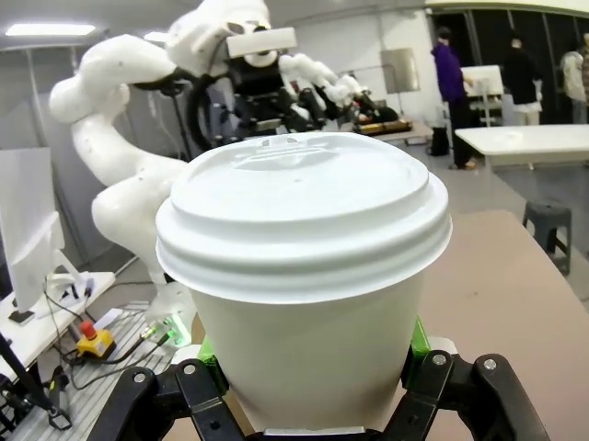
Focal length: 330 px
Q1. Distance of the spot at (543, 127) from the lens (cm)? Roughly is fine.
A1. 153 cm

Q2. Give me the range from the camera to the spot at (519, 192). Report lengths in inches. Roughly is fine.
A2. 114 in

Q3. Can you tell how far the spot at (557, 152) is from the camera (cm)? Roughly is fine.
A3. 114 cm

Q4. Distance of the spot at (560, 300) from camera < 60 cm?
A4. yes

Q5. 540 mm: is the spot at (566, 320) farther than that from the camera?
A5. no

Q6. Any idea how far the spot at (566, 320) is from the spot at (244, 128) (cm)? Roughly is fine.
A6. 52 cm

